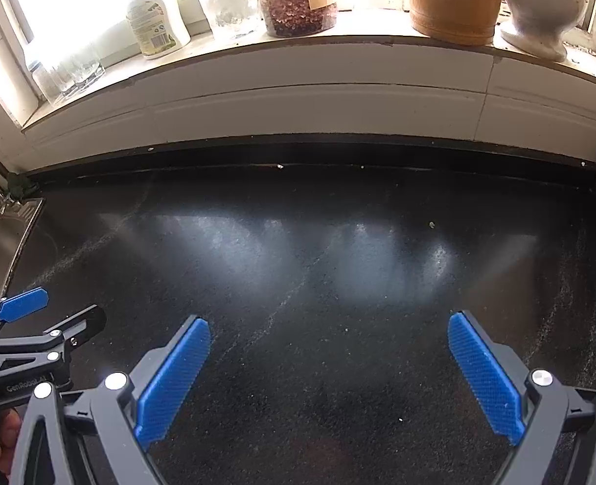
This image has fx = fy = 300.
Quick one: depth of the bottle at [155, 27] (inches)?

11.1 in

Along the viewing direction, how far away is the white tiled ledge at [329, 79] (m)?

0.293 m

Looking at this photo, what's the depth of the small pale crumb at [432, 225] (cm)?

31.5 cm

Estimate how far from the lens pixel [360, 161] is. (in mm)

373 mm

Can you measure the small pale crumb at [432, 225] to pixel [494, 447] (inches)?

9.9 in

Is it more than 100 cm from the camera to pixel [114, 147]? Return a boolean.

false

